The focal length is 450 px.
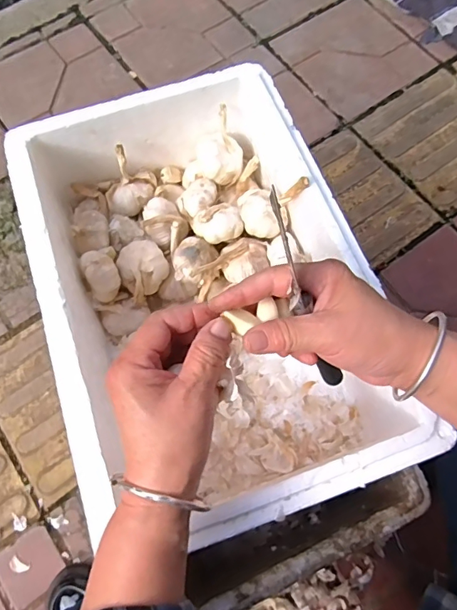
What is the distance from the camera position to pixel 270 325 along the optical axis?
0.949ft

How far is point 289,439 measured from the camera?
487mm

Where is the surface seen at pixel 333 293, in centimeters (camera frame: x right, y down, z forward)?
(6.7, -0.7, 28.5)

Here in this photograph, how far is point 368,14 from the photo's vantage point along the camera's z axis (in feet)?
3.745

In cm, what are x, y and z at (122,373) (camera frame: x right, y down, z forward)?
(-6.2, 4.0, 26.3)

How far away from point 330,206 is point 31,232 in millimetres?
284

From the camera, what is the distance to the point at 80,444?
0.360 meters

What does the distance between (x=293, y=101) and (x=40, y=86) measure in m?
0.574

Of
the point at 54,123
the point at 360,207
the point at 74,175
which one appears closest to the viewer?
the point at 54,123

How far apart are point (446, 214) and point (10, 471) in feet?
3.119

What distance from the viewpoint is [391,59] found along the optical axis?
3.560 feet

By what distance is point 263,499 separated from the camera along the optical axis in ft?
1.111

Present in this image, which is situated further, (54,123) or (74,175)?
(74,175)

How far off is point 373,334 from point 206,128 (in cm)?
36.5

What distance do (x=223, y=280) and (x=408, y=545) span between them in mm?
538

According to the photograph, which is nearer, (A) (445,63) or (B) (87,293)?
(B) (87,293)

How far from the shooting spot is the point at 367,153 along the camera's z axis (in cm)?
98.4

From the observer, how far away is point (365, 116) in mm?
1021

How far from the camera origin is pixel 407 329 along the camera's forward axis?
0.277 meters

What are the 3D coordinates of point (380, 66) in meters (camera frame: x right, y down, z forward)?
(0.360, -0.566, 1.076)

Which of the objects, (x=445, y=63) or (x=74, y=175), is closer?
(x=74, y=175)

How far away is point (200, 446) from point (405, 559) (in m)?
0.623

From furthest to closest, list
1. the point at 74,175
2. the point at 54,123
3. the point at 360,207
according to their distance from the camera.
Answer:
the point at 360,207 > the point at 74,175 > the point at 54,123
